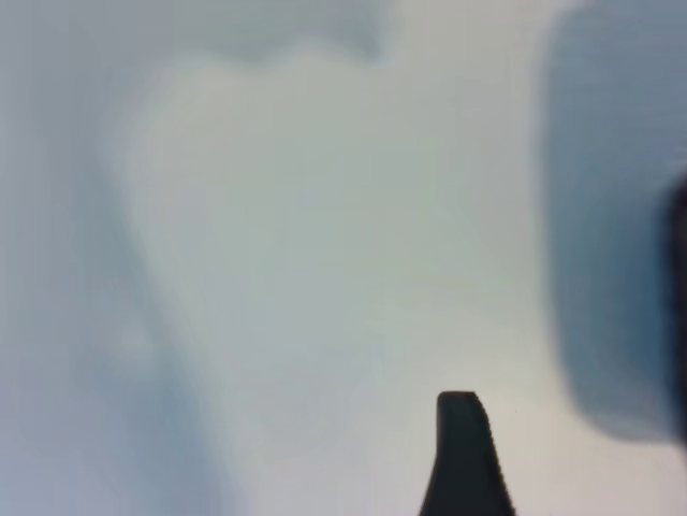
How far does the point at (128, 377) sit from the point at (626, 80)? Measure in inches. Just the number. 10.1
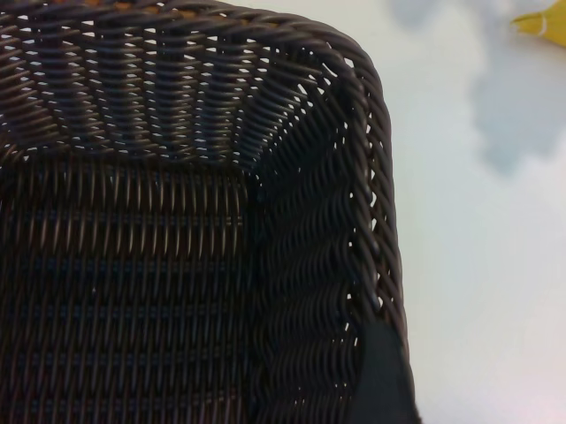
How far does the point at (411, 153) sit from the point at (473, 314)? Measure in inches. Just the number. 4.5
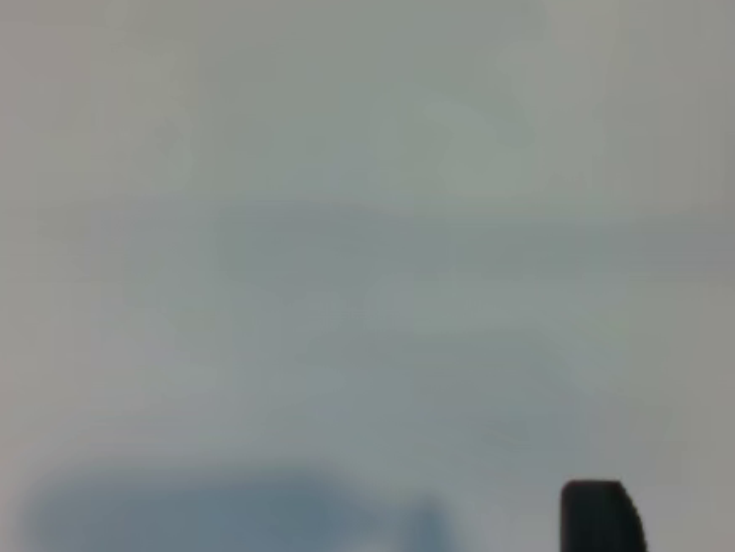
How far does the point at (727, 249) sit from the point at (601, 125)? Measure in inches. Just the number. 2.9
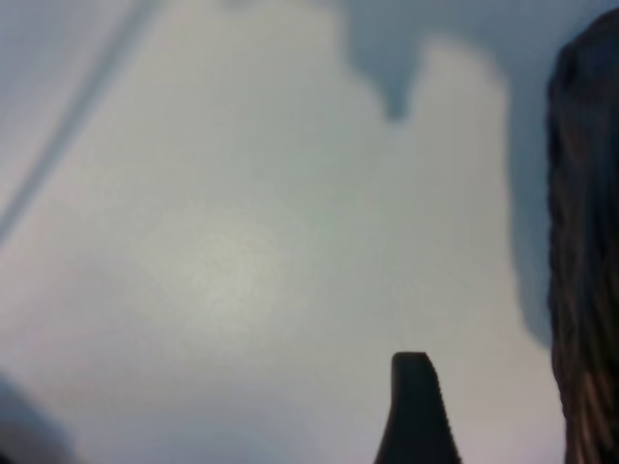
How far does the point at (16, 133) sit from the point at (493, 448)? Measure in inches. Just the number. 9.0
